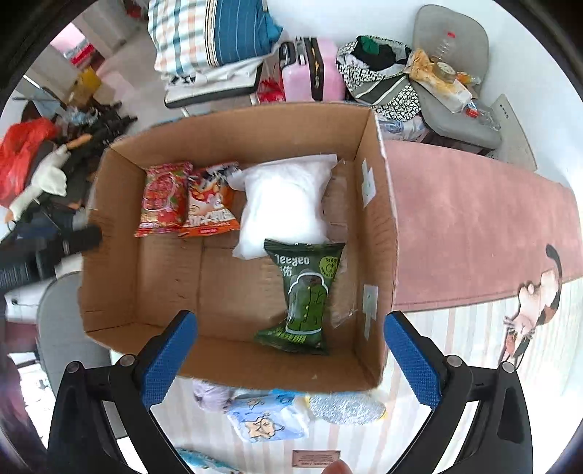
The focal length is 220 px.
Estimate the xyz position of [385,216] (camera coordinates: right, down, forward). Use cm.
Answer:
(8.1, -2.6, 17.6)

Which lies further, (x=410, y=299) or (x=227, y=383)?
(x=410, y=299)

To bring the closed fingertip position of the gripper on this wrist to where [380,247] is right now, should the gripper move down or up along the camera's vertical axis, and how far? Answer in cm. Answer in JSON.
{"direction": "up", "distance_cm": 3.6}

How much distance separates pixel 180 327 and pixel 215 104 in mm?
1497

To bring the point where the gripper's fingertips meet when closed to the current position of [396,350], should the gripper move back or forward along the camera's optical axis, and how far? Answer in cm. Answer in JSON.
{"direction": "back", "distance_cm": 4.3}

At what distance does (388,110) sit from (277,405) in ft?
2.983

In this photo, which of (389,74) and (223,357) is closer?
(223,357)

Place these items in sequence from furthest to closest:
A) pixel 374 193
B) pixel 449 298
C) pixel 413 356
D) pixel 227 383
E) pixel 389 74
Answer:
pixel 389 74 > pixel 449 298 > pixel 374 193 > pixel 227 383 > pixel 413 356

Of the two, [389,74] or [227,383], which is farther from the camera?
[389,74]

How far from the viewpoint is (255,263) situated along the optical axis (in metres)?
0.275

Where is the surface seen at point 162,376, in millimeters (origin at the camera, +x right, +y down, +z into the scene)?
(-49, 50, 66)

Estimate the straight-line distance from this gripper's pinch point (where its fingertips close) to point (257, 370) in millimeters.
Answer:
96

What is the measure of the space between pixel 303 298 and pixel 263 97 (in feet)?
3.340

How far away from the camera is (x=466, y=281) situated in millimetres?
245

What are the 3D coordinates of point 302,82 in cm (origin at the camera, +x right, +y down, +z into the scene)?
(4.8, -57.4, 63.6)

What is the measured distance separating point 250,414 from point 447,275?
32.0cm

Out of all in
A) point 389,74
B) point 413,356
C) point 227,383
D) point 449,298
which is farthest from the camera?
point 389,74

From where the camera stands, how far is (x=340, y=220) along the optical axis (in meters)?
0.270

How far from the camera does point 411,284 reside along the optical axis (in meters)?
0.256

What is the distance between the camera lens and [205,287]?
27.7 centimetres

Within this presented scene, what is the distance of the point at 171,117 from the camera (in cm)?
121.9

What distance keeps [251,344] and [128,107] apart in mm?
2248

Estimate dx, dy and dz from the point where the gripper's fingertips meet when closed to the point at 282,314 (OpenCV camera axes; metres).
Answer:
(-0.009, 0.043, 0.132)

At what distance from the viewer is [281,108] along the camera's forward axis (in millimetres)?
189

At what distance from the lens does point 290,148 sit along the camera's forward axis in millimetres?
258

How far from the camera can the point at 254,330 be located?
261 millimetres

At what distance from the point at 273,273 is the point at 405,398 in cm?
26.4
